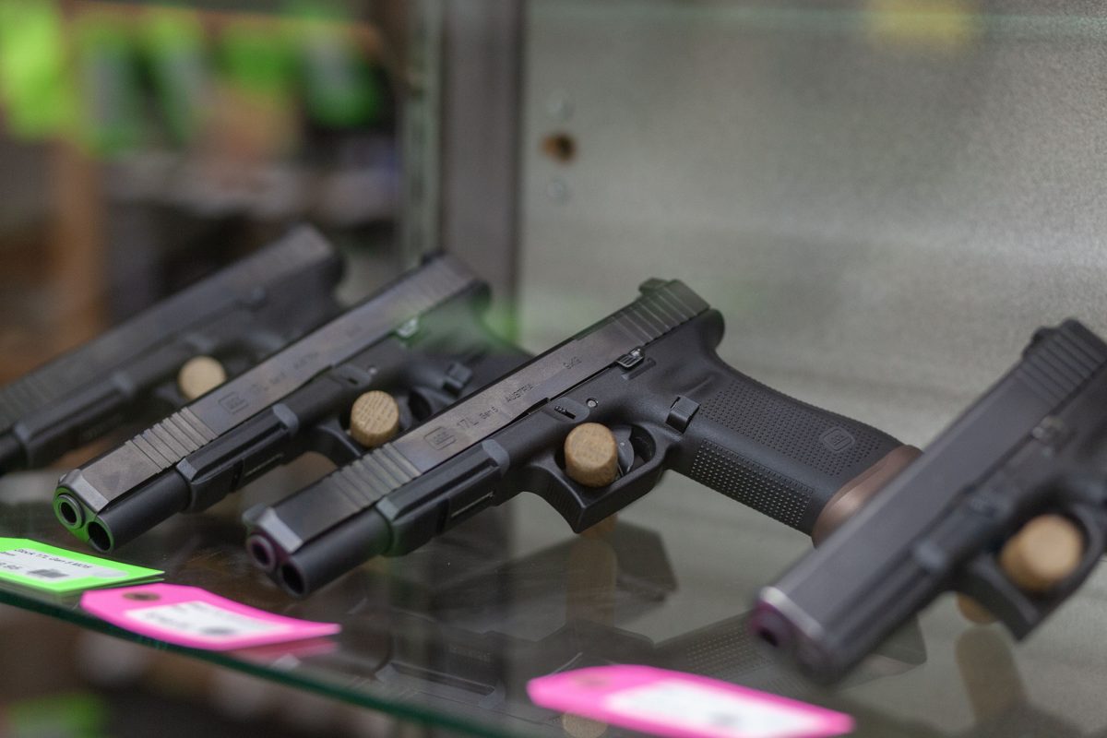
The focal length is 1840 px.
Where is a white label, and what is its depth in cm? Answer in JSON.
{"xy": [204, 621], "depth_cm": 60.4}
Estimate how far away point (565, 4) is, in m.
0.86
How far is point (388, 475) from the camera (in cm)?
64.9
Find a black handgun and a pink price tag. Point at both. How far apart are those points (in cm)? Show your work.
Black handgun: at (577, 446), depth ≈ 67.8 cm
Pink price tag: at (196, 617), depth ≈ 60.7 cm
Gap in the image plane ≈ 13.8 cm
Depth gap = 67.8 − 60.7 = 7.1 cm
Distance = √(gap in the image plane² + depth gap²) = √(13.8² + 7.1²) = 15.5 cm
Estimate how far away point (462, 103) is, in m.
0.89
